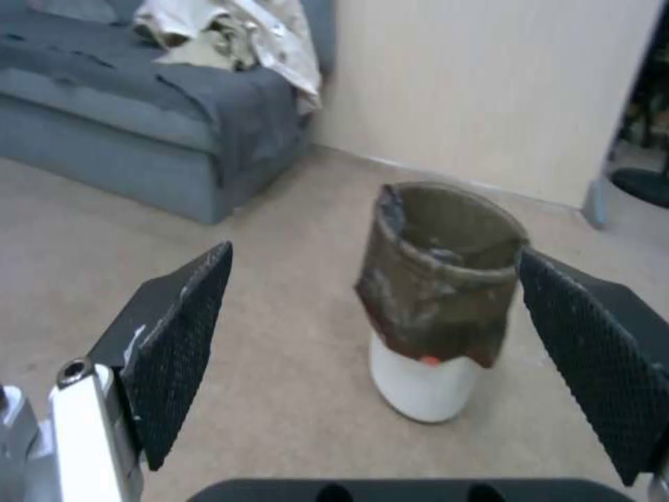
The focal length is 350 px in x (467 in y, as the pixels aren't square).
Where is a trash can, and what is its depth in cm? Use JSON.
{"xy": [437, 281], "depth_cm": 46.2}
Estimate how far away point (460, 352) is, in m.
0.503
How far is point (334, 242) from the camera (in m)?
0.997
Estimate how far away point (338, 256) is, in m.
0.945
